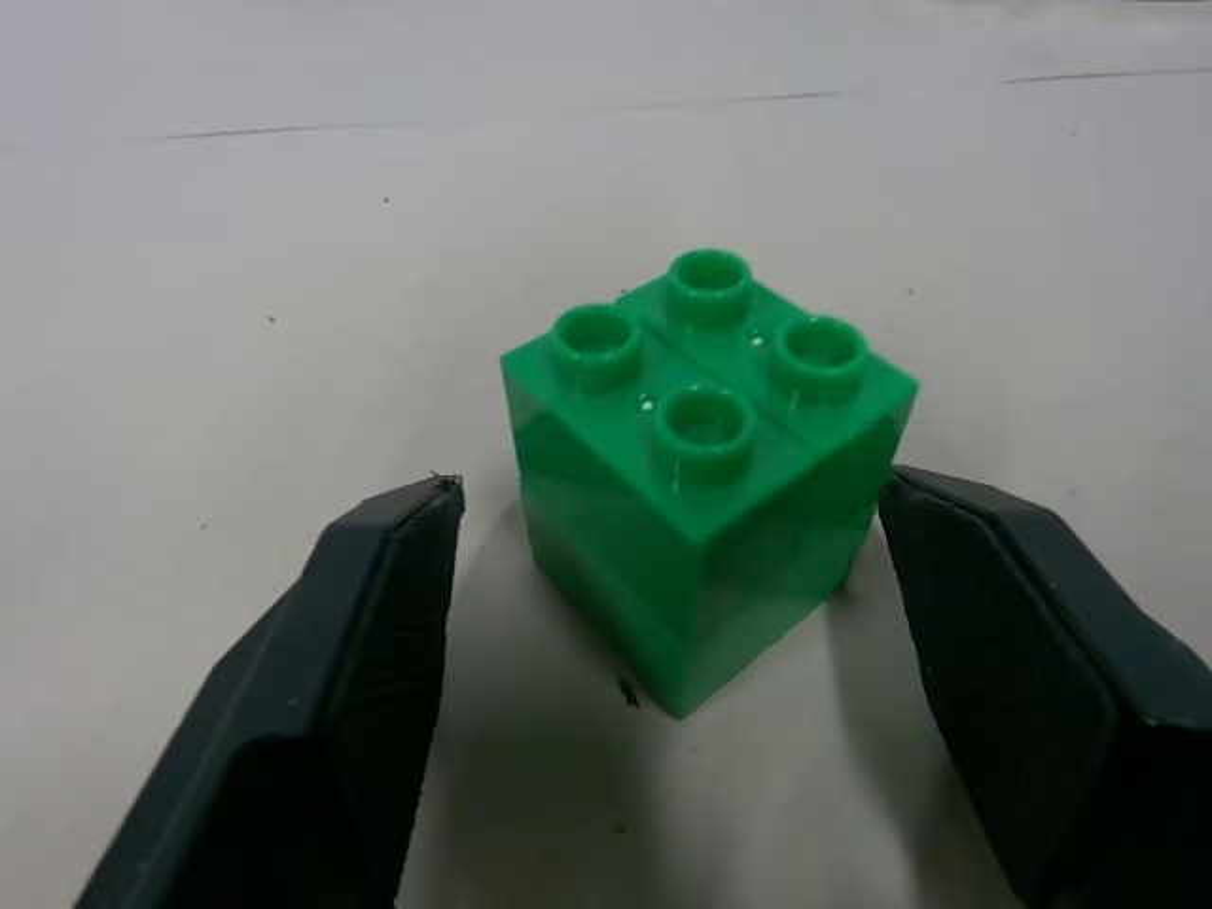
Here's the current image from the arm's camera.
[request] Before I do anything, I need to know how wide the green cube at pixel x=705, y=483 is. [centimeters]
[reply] 4.9 centimeters.
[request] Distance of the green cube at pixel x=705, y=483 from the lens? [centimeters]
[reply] 7.2 centimeters.
